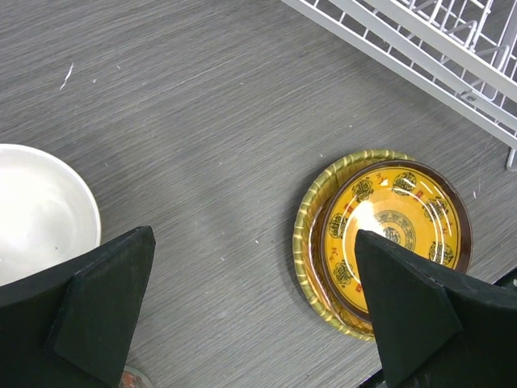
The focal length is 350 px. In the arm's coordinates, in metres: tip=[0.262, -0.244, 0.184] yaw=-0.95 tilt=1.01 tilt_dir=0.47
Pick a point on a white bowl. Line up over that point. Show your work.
White bowl: pixel (8, 214)
Where the gripper would land: (209, 238)
Error right in the picture ≈ -0.155 m
Error up in the picture ≈ 0.017 m
Picture right, in the arm's axes = (cos(yaw), sin(yaw)) = (cos(-0.95), sin(-0.95)) = (0.582, -0.813)
Picture up, in the arm's axes = (-sin(yaw), cos(yaw)) = (0.813, 0.582)
Move = error right * picture right + error up * picture up = -0.155 * (0.582, -0.813) + 0.017 * (0.813, 0.582) = (-0.076, 0.136) m
Goal = tip + move = (0.262, -0.244) + (-0.076, 0.136) = (0.186, -0.108) m
Length of the move = sqrt((-0.076)^2 + 0.136^2) = 0.156 m
Lined up before moving (within 0.02 m)? 0.156 >= 0.02, so no
